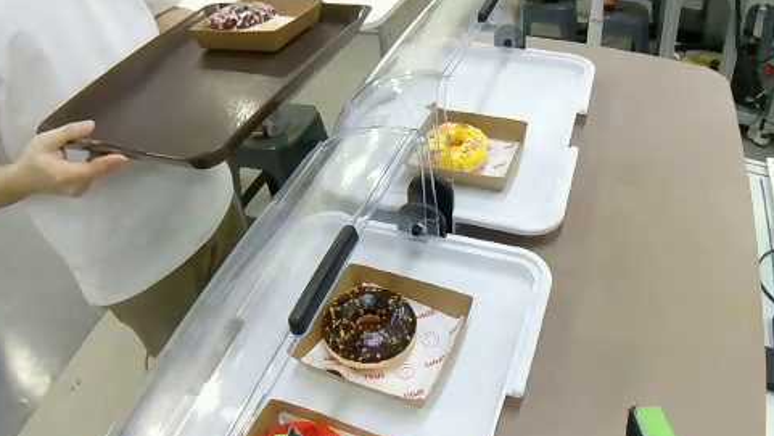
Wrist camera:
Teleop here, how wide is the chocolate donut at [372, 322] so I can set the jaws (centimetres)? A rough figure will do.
9 centimetres
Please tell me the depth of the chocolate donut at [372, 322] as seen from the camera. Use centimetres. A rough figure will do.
57 centimetres
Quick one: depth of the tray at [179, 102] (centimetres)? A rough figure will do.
61 centimetres
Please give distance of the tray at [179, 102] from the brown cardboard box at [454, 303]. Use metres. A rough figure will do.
0.38 metres
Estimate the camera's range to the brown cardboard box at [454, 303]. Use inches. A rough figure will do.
23 inches
